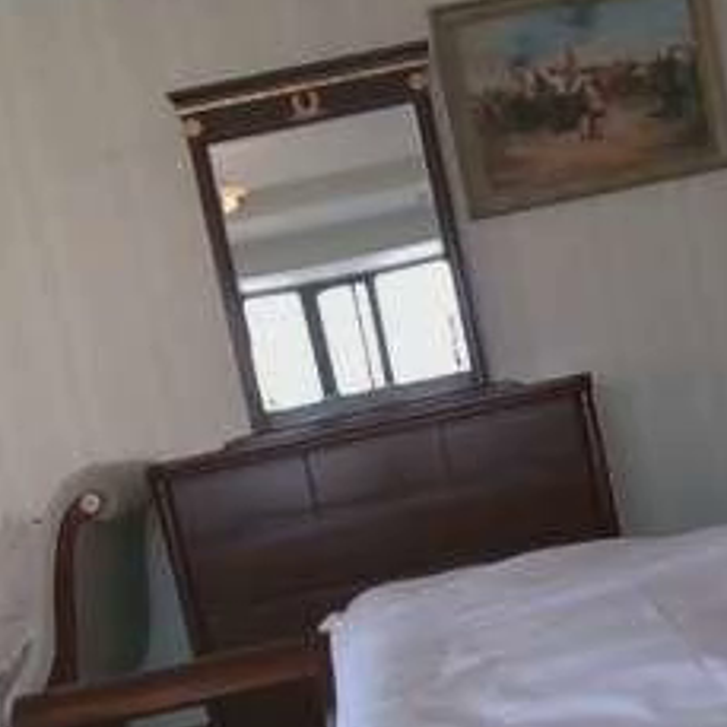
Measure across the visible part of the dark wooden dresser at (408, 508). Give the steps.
Physical size ~ 112.9 cm
Edge pixels: (173, 559), (605, 467)
Apparent size = sqrt((605 - 173)**2 + (559 - 467)**2) = 442 px
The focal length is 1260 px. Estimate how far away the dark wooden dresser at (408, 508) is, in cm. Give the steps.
Depth = focal length * physical size / apparent size = 1260 * 112.9 / 442 = 321.8 cm
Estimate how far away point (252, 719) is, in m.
3.01
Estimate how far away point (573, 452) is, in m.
3.24
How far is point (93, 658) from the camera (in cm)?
308.4
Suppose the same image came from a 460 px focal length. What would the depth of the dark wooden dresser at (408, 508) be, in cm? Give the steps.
Depth = focal length * physical size / apparent size = 460 * 112.9 / 442 = 117.5 cm
